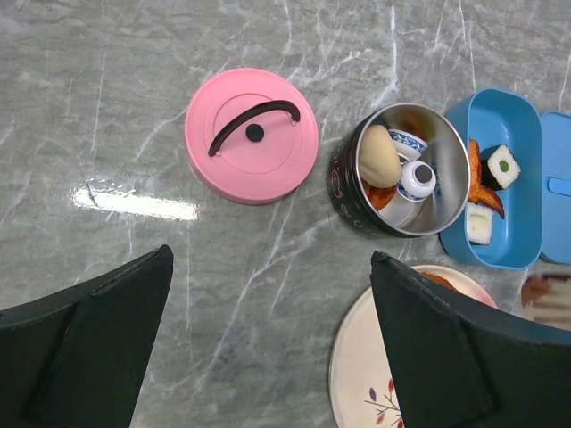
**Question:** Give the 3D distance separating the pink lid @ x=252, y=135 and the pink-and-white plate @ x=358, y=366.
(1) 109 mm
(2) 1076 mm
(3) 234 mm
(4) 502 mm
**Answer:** 3

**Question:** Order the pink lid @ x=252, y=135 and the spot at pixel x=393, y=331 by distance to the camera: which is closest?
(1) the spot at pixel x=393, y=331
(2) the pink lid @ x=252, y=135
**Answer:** 1

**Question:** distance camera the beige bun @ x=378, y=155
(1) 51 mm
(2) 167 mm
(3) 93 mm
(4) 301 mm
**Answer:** 4

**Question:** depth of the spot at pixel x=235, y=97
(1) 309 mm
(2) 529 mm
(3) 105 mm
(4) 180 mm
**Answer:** 1

